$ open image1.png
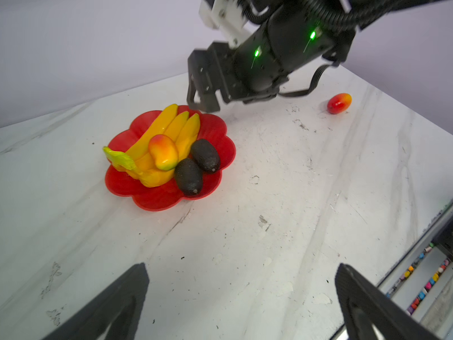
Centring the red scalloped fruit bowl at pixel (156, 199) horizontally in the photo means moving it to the right.
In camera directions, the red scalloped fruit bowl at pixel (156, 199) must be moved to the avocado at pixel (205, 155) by 87 millimetres to the right, 78 millimetres up and 21 millimetres forward.
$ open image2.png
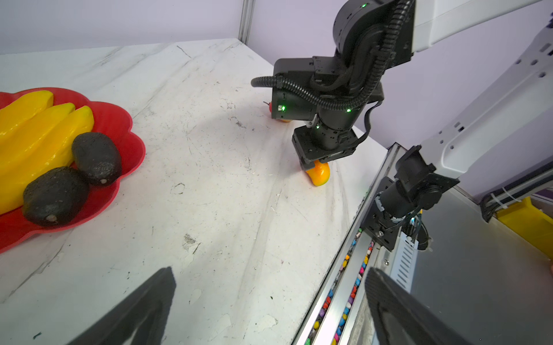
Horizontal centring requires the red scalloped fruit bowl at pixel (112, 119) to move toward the right.
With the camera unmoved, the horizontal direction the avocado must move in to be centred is right.
